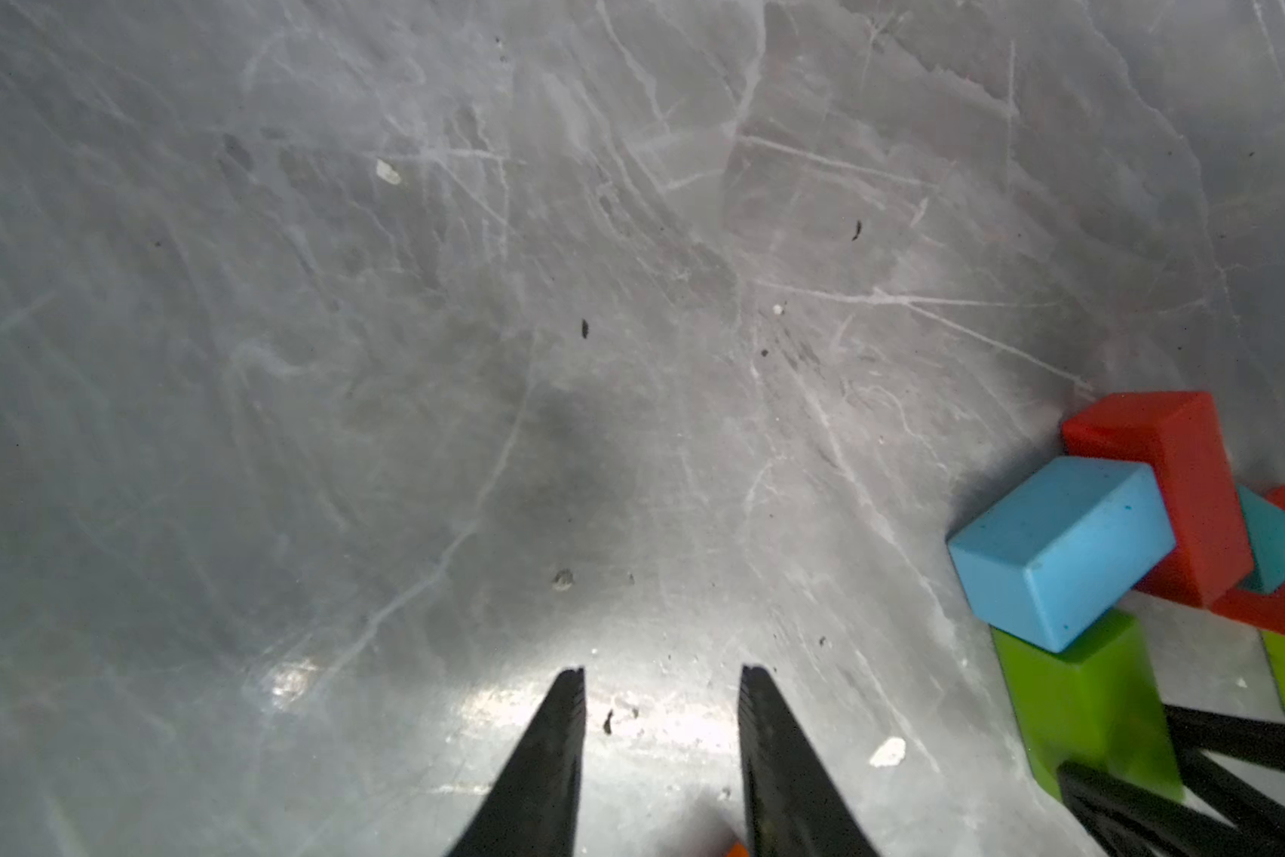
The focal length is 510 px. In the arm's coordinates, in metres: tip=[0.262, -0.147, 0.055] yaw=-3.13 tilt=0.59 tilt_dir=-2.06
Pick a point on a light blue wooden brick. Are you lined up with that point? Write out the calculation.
Light blue wooden brick: at (1068, 541)
Where the gripper would land: (629, 609)
Gap right in the picture ≈ 0.122 m
Gap up in the picture ≈ 0.015 m
Picture right, in the arm's axes = (cos(yaw), sin(yaw)) = (cos(-3.13), sin(-3.13)) = (-1.000, -0.012)
Picture up, in the arm's axes = (-sin(yaw), cos(yaw)) = (0.012, -1.000)
Move = gap right * picture right + gap up * picture up = 0.122 * (-1.000, -0.012) + 0.015 * (0.012, -1.000) = (-0.122, -0.016) m
Goal = tip + move = (0.262, -0.147) + (-0.122, -0.016) = (0.140, -0.163) m
Distance to move = sqrt((-0.122)^2 + (-0.016)^2) = 0.123 m
Lined up (within 0.02 m)? 0.123 >= 0.02, so no
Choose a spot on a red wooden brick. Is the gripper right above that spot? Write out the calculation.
Red wooden brick: at (1159, 428)
Where the gripper would land: (629, 609)
Gap right in the picture ≈ 0.159 m
Gap up in the picture ≈ 0.045 m
Picture right, in the arm's axes = (cos(yaw), sin(yaw)) = (cos(-3.13), sin(-3.13)) = (-1.000, -0.012)
Picture up, in the arm's axes = (-sin(yaw), cos(yaw)) = (0.012, -1.000)
Move = gap right * picture right + gap up * picture up = 0.159 * (-1.000, -0.012) + 0.045 * (0.012, -1.000) = (-0.158, -0.047) m
Goal = tip + move = (0.262, -0.147) + (-0.158, -0.047) = (0.104, -0.194) m
Distance to move = sqrt((-0.158)^2 + (-0.047)^2) = 0.165 m
Lined up (within 0.02 m)? 0.165 >= 0.02, so no
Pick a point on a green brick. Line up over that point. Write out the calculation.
Green brick: at (1084, 692)
Where the gripper would land: (629, 609)
Gap right in the picture ≈ 0.129 m
Gap up in the picture ≈ -0.026 m
Picture right, in the arm's axes = (cos(yaw), sin(yaw)) = (cos(-3.13), sin(-3.13)) = (-1.000, -0.012)
Picture up, in the arm's axes = (-sin(yaw), cos(yaw)) = (0.012, -1.000)
Move = gap right * picture right + gap up * picture up = 0.129 * (-1.000, -0.012) + (-0.026) * (0.012, -1.000) = (-0.129, 0.024) m
Goal = tip + move = (0.262, -0.147) + (-0.129, 0.024) = (0.133, -0.123) m
Distance to move = sqrt((-0.129)^2 + 0.024^2) = 0.131 m
Lined up to begin with (within 0.02 m)? 0.131 >= 0.02, so no
